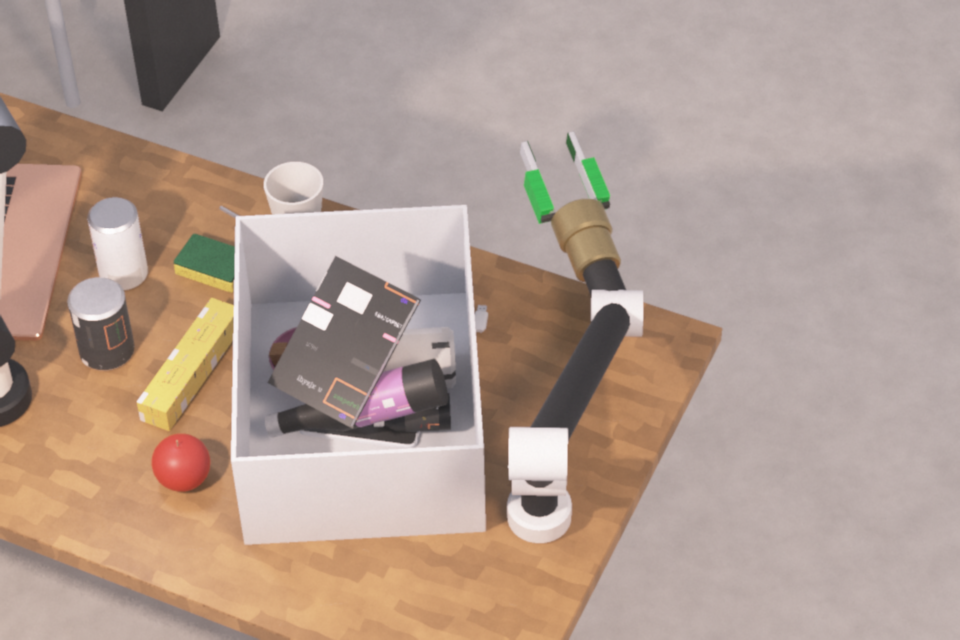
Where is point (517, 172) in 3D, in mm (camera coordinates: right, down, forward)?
(69, -273, 4361)

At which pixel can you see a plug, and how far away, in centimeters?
(481, 318), 315.2 centimeters

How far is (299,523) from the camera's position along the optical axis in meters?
2.900

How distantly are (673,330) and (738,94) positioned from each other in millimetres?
1433

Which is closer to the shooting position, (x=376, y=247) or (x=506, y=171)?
(x=376, y=247)

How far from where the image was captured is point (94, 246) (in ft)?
10.356

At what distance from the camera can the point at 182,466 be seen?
115.52 inches

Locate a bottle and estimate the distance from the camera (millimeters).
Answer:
(381, 404), 2939 millimeters

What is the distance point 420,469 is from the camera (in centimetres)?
283.0

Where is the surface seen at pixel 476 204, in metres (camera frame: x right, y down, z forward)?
(-0.006, -0.211, 4.309)

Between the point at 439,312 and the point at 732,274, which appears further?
the point at 732,274

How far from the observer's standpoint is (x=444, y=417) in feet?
9.819

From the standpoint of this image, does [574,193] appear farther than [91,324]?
Yes

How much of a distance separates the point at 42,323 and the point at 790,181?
5.484 feet

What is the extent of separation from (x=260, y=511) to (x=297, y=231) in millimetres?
405

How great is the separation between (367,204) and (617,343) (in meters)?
1.434

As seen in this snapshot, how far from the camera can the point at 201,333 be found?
10.175ft

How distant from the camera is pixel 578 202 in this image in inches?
121.88

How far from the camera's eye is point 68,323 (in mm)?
3170
